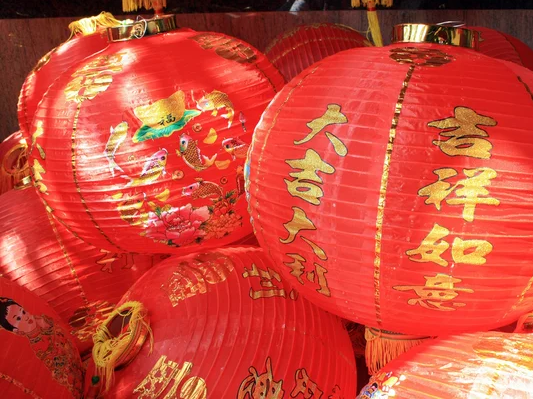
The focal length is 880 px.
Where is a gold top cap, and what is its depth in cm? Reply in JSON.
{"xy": [436, 35], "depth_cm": 92.5}
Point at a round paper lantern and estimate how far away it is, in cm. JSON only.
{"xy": [423, 187], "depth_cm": 80.0}
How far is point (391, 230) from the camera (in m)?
0.812
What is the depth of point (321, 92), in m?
0.870
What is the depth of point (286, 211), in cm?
86.7
